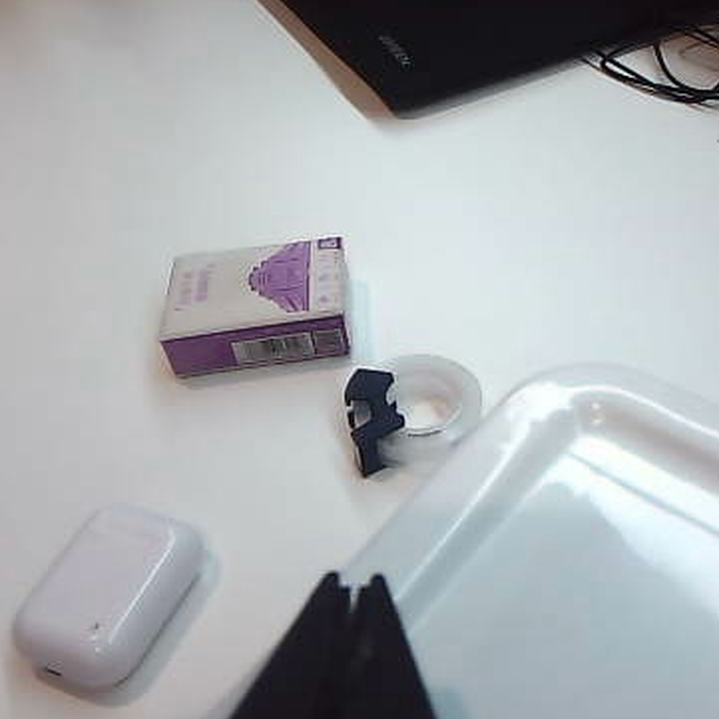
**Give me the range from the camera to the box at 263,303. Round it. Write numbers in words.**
thirty-six centimetres

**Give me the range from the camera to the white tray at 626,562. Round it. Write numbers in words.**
twenty-eight centimetres

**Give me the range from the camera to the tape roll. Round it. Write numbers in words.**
thirty-four centimetres

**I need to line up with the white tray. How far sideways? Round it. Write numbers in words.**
right six centimetres

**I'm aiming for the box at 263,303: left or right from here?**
left

